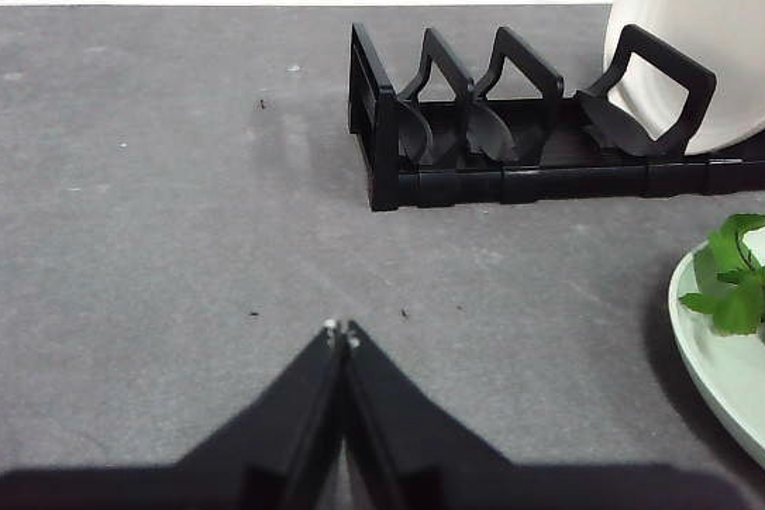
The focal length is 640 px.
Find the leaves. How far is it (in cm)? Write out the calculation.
Pixel: (737, 285)
Edge pixels: (729, 217), (729, 336)
Size in the image = 336 - 217 = 119 px
True size ~ 5.5 cm
Depth = focal length * true size / size in the image = 640 * 5.5 / 119 = 29.6 cm
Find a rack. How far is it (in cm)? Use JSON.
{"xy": [472, 142], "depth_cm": 41.4}
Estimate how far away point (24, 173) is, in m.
0.410
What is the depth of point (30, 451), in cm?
24.4
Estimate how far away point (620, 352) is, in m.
0.294
